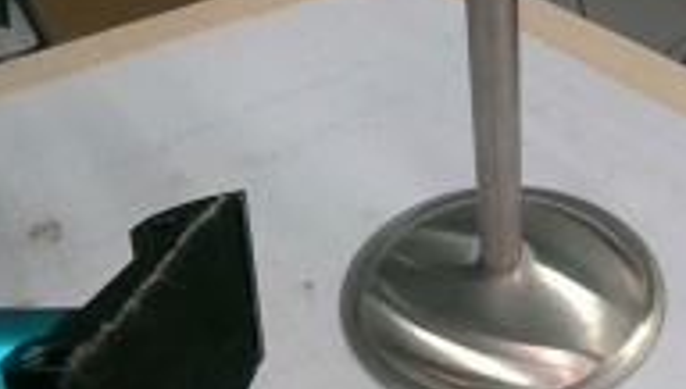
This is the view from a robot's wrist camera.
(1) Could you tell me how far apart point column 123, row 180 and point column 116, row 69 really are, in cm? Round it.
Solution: roughly 15 centimeters
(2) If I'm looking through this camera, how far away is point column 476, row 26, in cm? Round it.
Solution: I'd say 27 centimeters.
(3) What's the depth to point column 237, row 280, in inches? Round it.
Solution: The depth is 4 inches.
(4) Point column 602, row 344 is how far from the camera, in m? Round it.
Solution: It's roughly 0.31 meters from the lens.
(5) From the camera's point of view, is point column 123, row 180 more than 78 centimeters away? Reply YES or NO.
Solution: NO
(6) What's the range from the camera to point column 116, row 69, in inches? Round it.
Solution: Its depth is about 23 inches.
